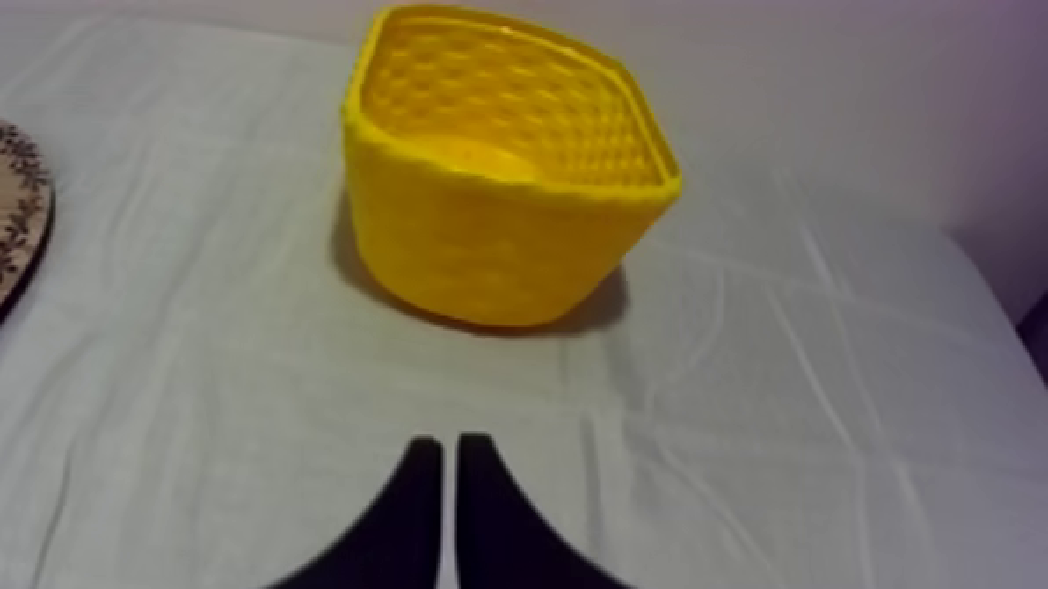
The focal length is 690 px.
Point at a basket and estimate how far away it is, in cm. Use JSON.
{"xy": [454, 102], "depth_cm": 48.2}
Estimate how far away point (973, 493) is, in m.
0.39
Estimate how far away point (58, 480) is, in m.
0.25
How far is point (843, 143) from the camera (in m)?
0.64
